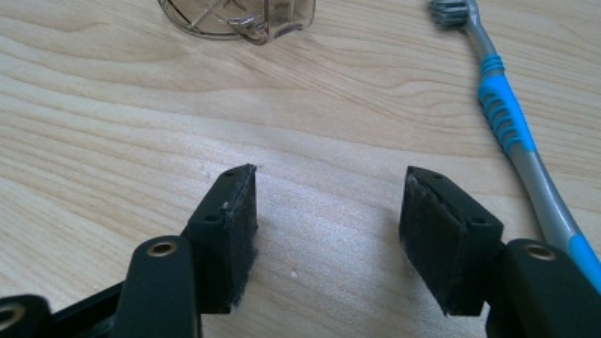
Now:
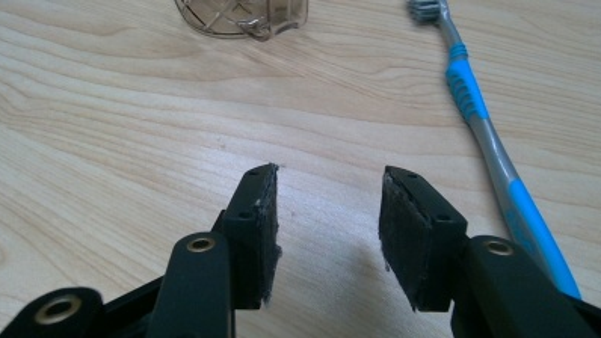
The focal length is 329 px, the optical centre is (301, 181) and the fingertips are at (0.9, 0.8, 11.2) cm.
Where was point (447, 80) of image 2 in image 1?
[480, 98]
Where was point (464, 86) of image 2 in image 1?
[503, 109]
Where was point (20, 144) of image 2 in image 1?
out of view
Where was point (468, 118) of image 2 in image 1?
[508, 148]
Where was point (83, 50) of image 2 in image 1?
[42, 49]
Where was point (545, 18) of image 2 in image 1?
[588, 26]
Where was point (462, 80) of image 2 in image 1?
[501, 101]
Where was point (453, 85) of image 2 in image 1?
[488, 106]
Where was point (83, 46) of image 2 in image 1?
[43, 43]
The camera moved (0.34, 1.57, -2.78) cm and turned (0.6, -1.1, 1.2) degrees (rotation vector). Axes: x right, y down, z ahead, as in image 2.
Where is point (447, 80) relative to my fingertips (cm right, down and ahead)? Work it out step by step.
In image 1: (480, 98)
Lens distortion: small
With the camera's turn undone = (480, 98) rotated by (-0.6, 1.1, -1.2) degrees = (486, 97)
Shift in x = 486 − 447 = 39 px
Pixels from centre = 486 − 301 = 185 px
Depth = (focal length × move right − pixels from centre × move ahead) / shift = (329 × 0.34 − 185 × (-2.78)) / 39 = (111.86 − (-514.3)) / 39 = 626.16 / 39 = 16.1 cm
Right of the camera = (x − centre x) × depth / focal length = (447 − 301) × 16.1 / 329 = 7.1 cm
Down from the camera = (y − centre y) × depth / focal length = (80 − 181) × 16.1 / 329 = -4.9 cm
Offset = (right, down, depth) − fingertips = (7.1, -4.9, 16.1) − (0.9, 0.8, 11.2) = (6.2, -5.7, 4.9) cm
If I closed now, would that point be between the fingertips? no
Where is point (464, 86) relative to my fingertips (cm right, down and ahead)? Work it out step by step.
In image 1: (503, 109)
Lens distortion: small
With the camera's turn undone = (503, 109) rotated by (-0.6, 1.1, -1.2) degrees = (510, 107)
Shift in x = 510 − 464 = 46 px
Pixels from centre = 510 − 301 = 209 px
Depth = (focal length × move right − pixels from centre × move ahead) / shift = (329 × 0.34 − 209 × (-2.78)) / 46 = (111.86 − (-581.02)) / 46 = 692.88 / 46 = 15.1 cm
Right of the camera = (x − centre x) × depth / focal length = (464 − 301) × 15.1 / 329 = 7.5 cm
Down from the camera = (y − centre y) × depth / focal length = (86 − 181) × 15.1 / 329 = -4.4 cm
Offset = (right, down, depth) − fingertips = (7.5, -4.4, 15.1) − (0.9, 0.8, 11.2) = (6.6, -5.2, 3.9) cm
If I closed now, would that point be between the fingertips? no
